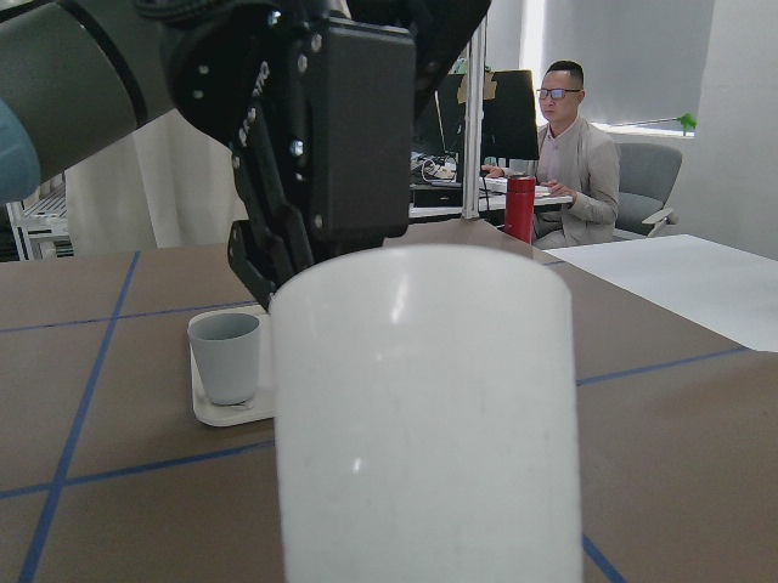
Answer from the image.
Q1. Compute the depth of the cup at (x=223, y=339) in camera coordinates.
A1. 63.1 cm

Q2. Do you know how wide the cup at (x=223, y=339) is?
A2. 6.4 cm

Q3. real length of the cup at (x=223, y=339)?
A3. 10.2 cm

